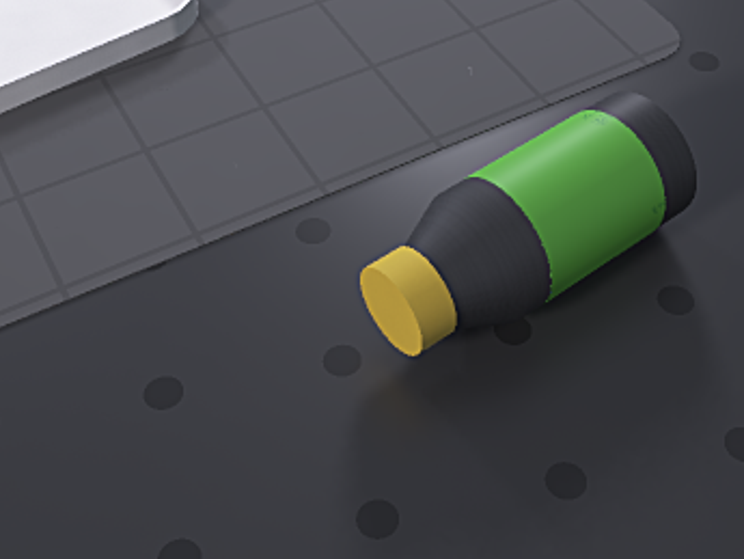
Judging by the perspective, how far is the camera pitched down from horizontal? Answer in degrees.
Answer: roughly 51°
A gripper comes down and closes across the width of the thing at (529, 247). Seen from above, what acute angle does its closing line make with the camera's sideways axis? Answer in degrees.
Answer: roughly 54°
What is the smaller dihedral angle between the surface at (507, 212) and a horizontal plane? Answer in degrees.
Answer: roughly 15°
